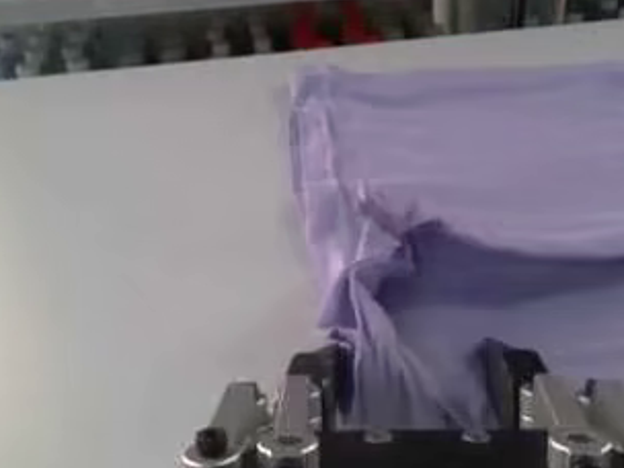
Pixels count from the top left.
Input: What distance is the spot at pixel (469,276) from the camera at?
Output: roughly 27.0 centimetres
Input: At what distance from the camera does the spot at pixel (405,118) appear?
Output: roughly 37.7 centimetres
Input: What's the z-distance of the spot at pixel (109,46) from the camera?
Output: roughly 115.2 centimetres
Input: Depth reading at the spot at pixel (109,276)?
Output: roughly 28.9 centimetres
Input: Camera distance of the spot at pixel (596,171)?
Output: roughly 31.6 centimetres
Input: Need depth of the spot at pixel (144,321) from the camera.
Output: roughly 26.5 centimetres
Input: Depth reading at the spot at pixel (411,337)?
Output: roughly 25.6 centimetres
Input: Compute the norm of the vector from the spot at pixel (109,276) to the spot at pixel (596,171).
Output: roughly 22.7 centimetres
